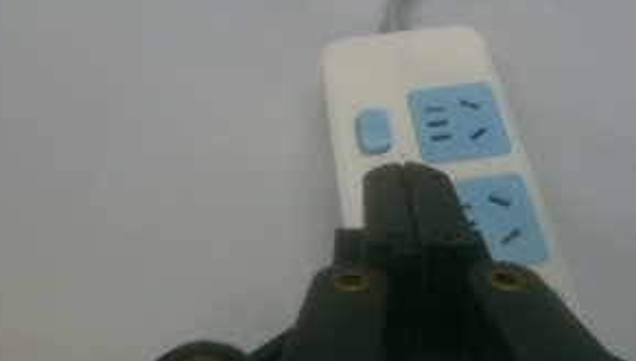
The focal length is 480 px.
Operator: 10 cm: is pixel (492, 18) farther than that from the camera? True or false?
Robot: True
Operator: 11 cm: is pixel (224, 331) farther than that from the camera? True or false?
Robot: True
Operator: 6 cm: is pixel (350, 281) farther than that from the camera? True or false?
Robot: True
